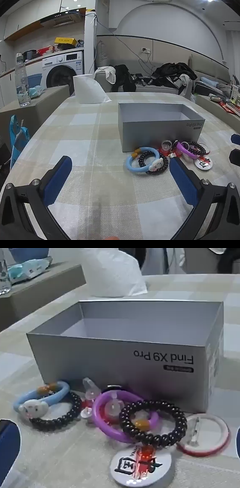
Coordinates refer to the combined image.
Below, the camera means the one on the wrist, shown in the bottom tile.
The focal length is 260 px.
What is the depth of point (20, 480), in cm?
16.7
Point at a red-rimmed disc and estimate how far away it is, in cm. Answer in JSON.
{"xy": [204, 436], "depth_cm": 18.1}
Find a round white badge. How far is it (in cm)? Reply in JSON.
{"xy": [139, 468], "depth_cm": 16.0}
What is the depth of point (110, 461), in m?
0.177
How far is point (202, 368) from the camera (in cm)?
18.3
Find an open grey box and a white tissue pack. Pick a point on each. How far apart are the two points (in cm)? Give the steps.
Open grey box: at (126, 358), depth ≈ 21.1 cm
White tissue pack: at (111, 272), depth ≈ 53.9 cm
Gap across the image ≈ 17.3 cm
Depth gap = 53.9 - 21.1 = 32.8 cm
Total distance = √(gap across the image² + depth gap²) = √(17.3² + 32.8²) = 37.1 cm
